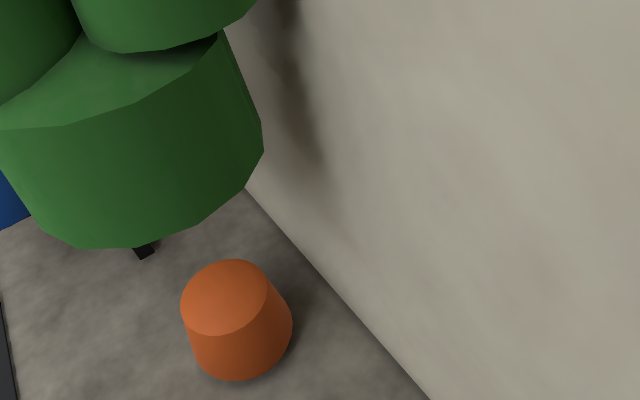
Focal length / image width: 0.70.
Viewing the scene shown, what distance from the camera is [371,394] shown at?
1.420 meters

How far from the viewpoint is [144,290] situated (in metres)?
1.818

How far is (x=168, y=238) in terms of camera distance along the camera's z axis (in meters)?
1.998

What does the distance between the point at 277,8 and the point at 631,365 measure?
0.864 meters

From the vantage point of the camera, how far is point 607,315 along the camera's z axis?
585 millimetres

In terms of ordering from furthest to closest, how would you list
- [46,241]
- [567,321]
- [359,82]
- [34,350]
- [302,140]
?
[46,241]
[34,350]
[302,140]
[359,82]
[567,321]

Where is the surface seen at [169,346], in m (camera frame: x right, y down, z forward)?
(-0.545, 0.530, 1.629)

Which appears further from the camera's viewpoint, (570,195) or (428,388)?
(428,388)

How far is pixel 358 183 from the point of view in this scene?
1.032 m

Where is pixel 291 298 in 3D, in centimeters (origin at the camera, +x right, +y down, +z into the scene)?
(-10.8, 37.2, 170.1)

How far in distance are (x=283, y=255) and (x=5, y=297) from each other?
3.884ft

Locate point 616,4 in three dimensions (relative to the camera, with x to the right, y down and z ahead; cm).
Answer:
(25.8, -17.0, 39.2)

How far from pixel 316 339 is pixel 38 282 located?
124.6 cm

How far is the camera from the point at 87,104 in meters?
0.677

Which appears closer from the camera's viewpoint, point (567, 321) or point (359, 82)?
point (567, 321)

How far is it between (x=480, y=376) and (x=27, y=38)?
1069 mm

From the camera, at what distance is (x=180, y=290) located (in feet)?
5.887

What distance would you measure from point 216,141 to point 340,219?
52.9 centimetres

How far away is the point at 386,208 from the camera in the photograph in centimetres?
97.5

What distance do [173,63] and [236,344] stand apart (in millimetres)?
906

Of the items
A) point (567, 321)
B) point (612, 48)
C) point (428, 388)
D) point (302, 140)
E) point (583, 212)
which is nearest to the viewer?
point (612, 48)

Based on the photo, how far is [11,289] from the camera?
1.913 metres

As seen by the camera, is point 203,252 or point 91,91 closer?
point 91,91
